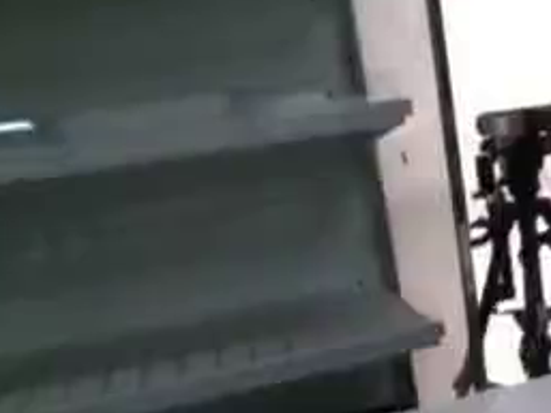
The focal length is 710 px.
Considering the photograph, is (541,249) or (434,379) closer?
(541,249)

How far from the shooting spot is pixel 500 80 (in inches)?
67.09

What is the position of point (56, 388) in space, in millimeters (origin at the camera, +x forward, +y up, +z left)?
(1158, -287, 335)

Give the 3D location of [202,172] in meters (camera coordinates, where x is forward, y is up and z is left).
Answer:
(1.417, 0.063, 0.132)

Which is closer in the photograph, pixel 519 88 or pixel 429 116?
pixel 429 116

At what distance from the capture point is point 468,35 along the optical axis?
168.5 cm

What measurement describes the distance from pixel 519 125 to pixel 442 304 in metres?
0.368

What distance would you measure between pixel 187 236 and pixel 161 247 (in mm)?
52

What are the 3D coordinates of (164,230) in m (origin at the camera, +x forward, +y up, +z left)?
(1.413, -0.048, 0.205)

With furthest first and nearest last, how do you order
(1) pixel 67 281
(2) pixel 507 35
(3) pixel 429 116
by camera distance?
(2) pixel 507 35, (1) pixel 67 281, (3) pixel 429 116

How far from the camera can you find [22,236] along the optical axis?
138.4cm

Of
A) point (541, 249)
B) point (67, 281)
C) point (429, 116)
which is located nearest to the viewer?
point (429, 116)

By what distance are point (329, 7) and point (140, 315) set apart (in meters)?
0.721

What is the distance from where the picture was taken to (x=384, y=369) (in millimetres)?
1431

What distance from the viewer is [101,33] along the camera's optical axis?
143.3cm

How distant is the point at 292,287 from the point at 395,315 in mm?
288

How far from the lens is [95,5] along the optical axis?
1.430 meters

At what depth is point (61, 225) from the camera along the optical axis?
54.78 inches

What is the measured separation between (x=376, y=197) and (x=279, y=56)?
1.124 feet

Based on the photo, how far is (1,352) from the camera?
1.384 metres

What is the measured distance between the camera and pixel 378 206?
1.463m

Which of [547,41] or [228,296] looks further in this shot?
[547,41]

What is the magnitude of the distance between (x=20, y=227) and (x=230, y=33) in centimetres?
53.9
